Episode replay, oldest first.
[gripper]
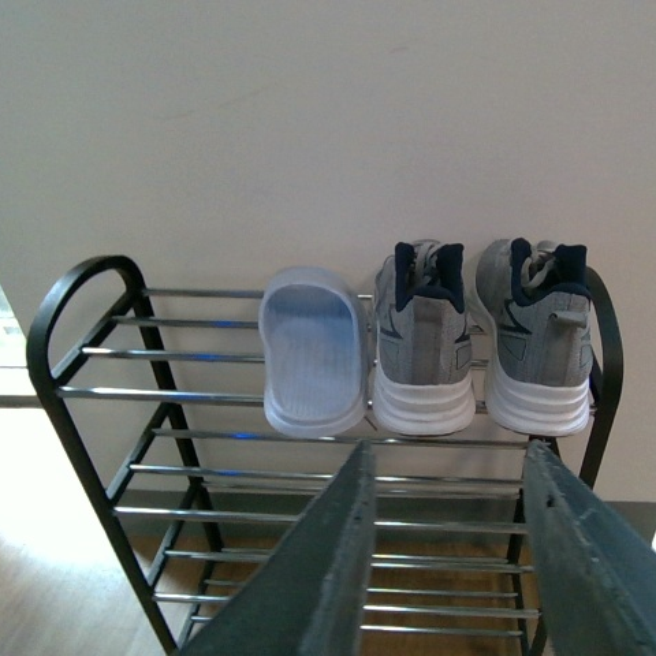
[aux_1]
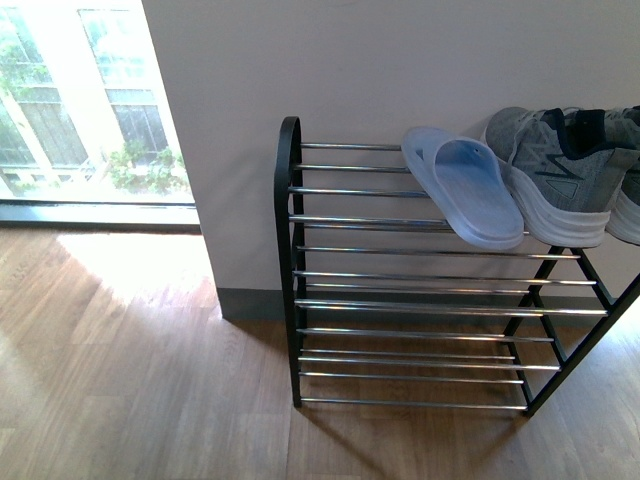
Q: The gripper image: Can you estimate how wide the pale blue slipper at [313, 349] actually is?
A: It's about 3.4 inches across.
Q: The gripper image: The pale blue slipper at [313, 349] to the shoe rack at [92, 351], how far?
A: About 8.3 inches, straight-line.
